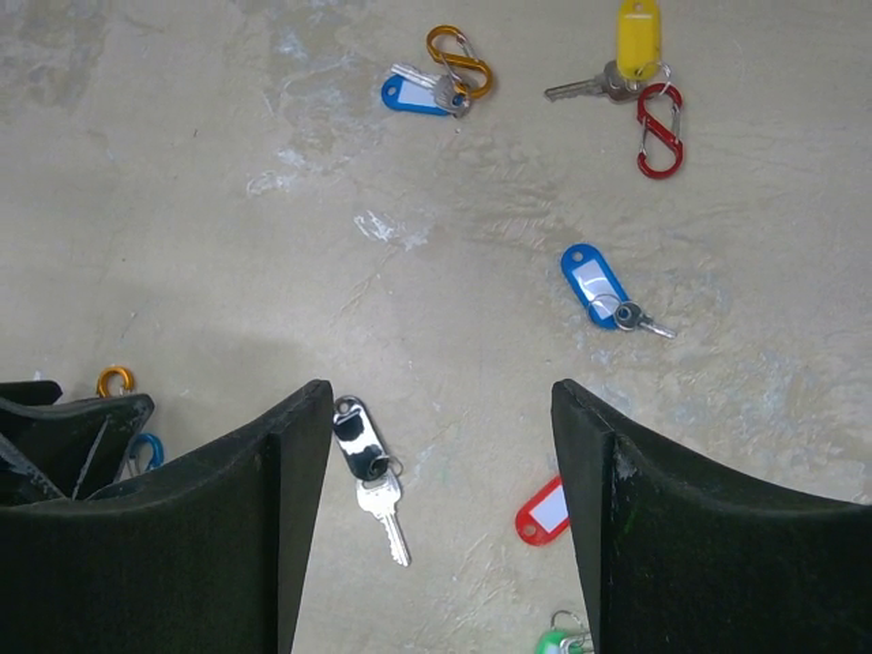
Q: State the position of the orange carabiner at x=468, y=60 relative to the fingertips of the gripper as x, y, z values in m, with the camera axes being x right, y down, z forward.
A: (0.014, -0.171, 0.153)
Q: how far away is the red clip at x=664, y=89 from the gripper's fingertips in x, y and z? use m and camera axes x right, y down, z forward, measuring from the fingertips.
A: (0.117, -0.146, 0.132)
